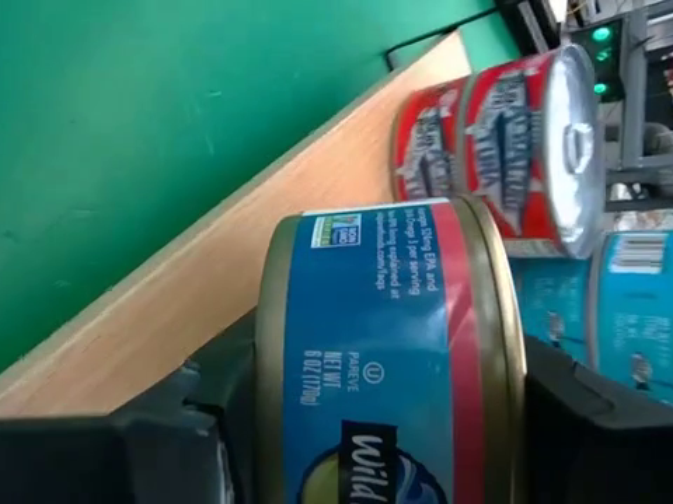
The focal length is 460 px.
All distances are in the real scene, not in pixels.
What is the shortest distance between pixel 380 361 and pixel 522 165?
0.122m

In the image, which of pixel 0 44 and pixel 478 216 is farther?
pixel 0 44

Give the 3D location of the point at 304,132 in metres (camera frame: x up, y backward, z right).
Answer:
(0.058, -0.224, -0.016)

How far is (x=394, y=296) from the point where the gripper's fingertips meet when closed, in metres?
0.034

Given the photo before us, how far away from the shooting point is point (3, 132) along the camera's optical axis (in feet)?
0.420

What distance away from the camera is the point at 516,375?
0.074 m

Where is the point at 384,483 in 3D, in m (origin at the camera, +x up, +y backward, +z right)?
(-0.036, -0.072, 0.008)

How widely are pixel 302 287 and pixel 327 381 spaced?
0.017m

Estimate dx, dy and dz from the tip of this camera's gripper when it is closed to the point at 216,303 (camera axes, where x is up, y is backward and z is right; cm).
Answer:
(0.4, -2.3, -3.9)

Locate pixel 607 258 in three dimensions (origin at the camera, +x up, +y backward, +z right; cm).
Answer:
(-0.3, -20.7, 11.9)

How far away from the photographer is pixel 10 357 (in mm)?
126

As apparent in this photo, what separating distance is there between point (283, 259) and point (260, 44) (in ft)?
0.497

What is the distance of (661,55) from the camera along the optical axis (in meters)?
2.477

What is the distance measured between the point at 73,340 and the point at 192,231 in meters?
0.044

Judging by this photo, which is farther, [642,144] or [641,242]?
[642,144]

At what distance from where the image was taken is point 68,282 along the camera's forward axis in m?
0.139

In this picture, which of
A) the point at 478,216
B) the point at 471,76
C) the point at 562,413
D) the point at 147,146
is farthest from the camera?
the point at 471,76

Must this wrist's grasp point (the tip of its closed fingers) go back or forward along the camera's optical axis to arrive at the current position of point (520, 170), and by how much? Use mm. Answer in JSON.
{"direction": "forward", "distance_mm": 60}

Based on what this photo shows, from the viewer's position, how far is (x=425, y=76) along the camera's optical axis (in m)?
0.226

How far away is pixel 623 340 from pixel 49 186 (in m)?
0.223

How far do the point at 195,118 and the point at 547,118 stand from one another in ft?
0.427

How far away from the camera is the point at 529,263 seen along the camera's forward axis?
0.736 ft

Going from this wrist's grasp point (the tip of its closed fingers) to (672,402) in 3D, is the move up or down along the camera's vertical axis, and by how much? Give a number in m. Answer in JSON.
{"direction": "down", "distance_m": 0.041}

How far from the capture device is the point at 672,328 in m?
0.185

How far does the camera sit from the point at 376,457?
7.2cm

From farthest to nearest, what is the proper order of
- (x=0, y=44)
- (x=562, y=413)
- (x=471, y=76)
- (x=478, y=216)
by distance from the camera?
(x=471, y=76), (x=0, y=44), (x=478, y=216), (x=562, y=413)

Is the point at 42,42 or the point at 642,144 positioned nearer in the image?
the point at 42,42
